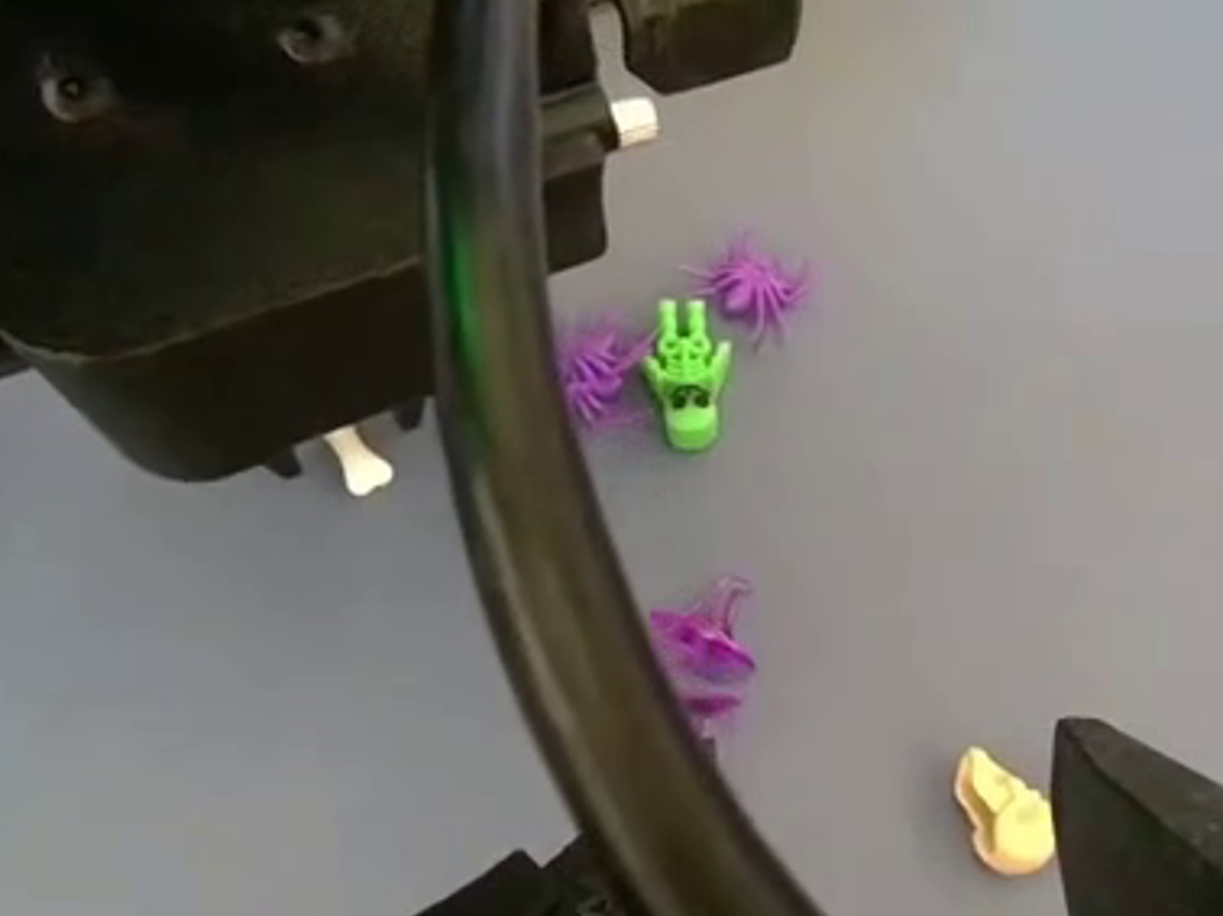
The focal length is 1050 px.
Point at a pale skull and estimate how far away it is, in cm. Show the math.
Location: (1001, 814)
Endpoints: (998, 761), (1012, 874)
Apparent size = √((1012 - 998)² + (874 - 761)²) = 114 px
Real size ≈ 2.1 cm
Distance from the camera = focal length × real size / apparent size = 1050 × 2.1 / 114 = 19.3 cm
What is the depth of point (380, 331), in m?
0.097
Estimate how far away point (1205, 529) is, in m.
0.237
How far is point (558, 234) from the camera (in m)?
0.105
